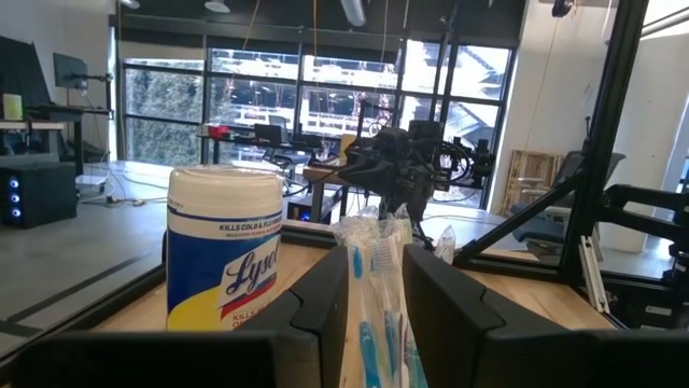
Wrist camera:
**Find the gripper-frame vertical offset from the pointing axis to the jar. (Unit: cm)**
down: 10.1

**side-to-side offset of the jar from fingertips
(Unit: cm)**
left: 11.9

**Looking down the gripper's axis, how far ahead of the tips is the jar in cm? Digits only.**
17.3

